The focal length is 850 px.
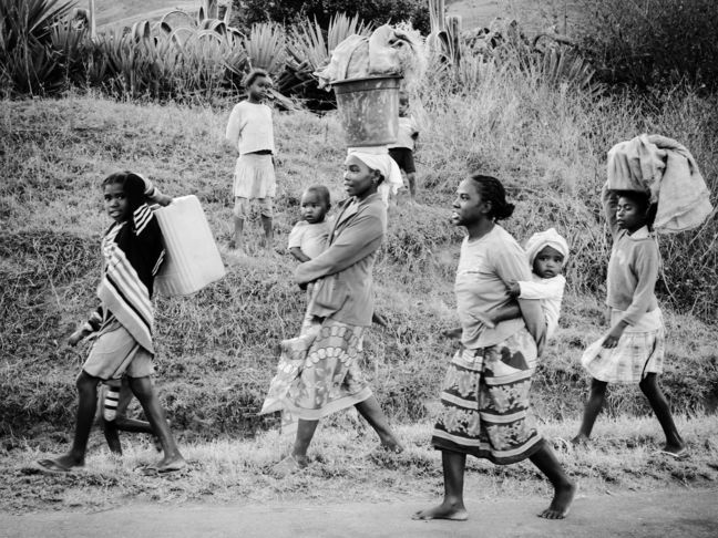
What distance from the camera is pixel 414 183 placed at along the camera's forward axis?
1043 centimetres

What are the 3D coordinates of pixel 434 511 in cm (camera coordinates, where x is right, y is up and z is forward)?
(37, -118, 412)

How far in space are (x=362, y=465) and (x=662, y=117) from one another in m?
8.67

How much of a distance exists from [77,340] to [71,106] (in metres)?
8.15

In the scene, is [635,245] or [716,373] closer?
[635,245]

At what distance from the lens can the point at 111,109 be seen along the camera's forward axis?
1214 centimetres

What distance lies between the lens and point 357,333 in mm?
4875

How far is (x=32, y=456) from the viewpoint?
213 inches

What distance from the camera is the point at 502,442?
4052 millimetres

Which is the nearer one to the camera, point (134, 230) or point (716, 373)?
point (134, 230)

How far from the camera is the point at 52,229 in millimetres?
9099

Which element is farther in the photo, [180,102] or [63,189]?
[180,102]

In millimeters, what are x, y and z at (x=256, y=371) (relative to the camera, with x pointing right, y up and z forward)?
(-928, -929, 7668)

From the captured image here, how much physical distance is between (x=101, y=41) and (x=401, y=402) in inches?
336

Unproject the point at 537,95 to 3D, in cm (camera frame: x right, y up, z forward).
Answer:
(264, 256, 1249)

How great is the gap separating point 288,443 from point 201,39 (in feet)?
31.6

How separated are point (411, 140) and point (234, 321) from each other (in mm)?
3236

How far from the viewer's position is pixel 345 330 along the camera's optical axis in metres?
4.83

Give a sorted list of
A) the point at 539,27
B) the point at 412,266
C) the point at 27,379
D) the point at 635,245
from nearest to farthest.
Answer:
the point at 635,245 → the point at 27,379 → the point at 412,266 → the point at 539,27

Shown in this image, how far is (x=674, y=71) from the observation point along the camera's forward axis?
1274cm

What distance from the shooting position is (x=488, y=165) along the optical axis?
1145 centimetres

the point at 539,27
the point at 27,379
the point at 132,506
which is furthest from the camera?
the point at 539,27

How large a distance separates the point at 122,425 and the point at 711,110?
9.91 meters
